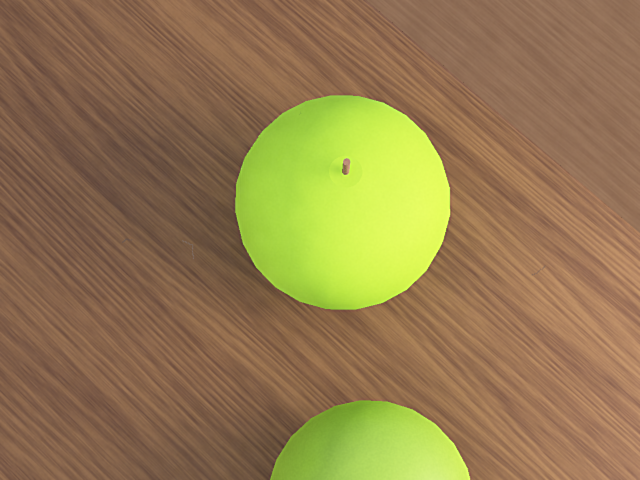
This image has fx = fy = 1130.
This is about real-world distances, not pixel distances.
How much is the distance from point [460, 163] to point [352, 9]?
roughly 81 mm

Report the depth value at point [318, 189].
roughly 380 mm

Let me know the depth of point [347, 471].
roughly 363 mm

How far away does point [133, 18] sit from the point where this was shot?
roughly 473 mm

